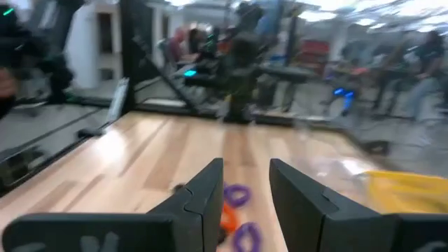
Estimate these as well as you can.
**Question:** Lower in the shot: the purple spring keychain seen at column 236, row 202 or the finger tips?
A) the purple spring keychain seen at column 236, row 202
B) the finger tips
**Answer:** A)

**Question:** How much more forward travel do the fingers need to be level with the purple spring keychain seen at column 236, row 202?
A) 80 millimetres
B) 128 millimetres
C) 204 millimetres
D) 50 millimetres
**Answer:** C)

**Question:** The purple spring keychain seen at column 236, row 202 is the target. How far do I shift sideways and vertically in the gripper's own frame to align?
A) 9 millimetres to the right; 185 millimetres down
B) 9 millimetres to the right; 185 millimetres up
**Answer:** A)

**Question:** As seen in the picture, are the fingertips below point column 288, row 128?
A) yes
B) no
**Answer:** A)

